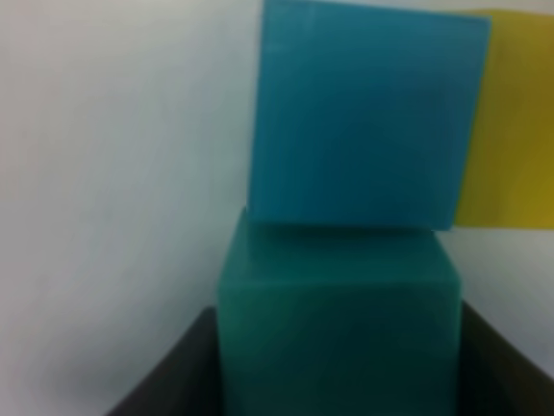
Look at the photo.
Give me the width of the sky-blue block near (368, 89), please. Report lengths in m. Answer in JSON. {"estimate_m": 0.039}
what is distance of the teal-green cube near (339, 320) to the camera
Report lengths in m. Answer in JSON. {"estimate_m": 0.099}
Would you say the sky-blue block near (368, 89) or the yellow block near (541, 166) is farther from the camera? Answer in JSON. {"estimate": "yellow block"}
